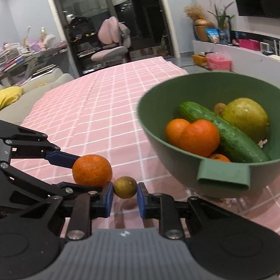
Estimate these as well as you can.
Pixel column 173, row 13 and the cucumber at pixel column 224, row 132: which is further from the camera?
Pixel column 173, row 13 is further.
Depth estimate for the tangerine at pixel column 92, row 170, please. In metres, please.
Roughly 0.168 m.
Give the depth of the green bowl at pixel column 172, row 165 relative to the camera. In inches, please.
Looks like 5.3 in.
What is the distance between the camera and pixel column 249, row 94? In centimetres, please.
Estimated at 20.4 cm.
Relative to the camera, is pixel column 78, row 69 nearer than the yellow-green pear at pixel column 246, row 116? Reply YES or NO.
NO
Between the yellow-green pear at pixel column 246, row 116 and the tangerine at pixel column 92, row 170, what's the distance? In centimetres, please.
Close to 18.9 cm.
